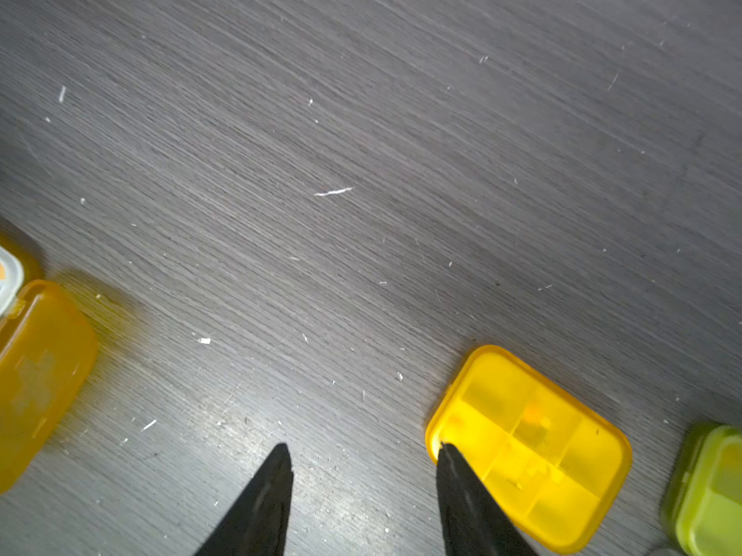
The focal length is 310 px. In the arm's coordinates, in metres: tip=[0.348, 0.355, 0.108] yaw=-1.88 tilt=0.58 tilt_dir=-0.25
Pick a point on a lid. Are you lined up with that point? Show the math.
Lid: pixel (549, 456)
Where the gripper would land: (383, 388)
Offset right in the picture ≈ 0.088 m
Offset up in the picture ≈ -0.028 m
Picture right, in the arm's axes = (cos(yaw), sin(yaw)) = (cos(-1.88), sin(-1.88)) = (-0.304, -0.953)
Picture up, in the arm's axes = (-sin(yaw), cos(yaw)) = (0.953, -0.304)
Move = offset right × picture right + offset up × picture up = 0.088 × (-0.304, -0.953) + (-0.028) × (0.953, -0.304) = (-0.053, -0.075) m
Goal = tip + move = (0.348, 0.355) + (-0.053, -0.075) = (0.295, 0.280) m
Length of the move = √((-0.053)² + (-0.075)²) = 0.092 m
Lined up (within 0.02 m)? 0.092 ≥ 0.02, so no
